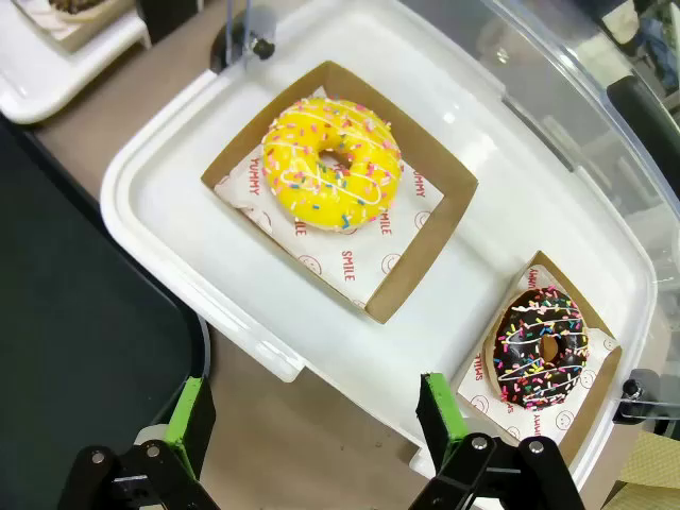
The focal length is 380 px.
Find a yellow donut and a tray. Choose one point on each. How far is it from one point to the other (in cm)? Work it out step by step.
Yellow donut: at (326, 197), depth ≈ 22.5 cm
Tray: at (189, 239), depth ≈ 23.5 cm
Gap across the image ≈ 9.2 cm
Depth gap = 23.5 - 22.5 = 1.0 cm
Distance = √(gap across the image² + depth gap²) = √(9.2² + 1.0²) = 9.3 cm
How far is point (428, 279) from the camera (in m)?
0.273
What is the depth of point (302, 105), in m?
0.234
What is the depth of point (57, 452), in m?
0.192
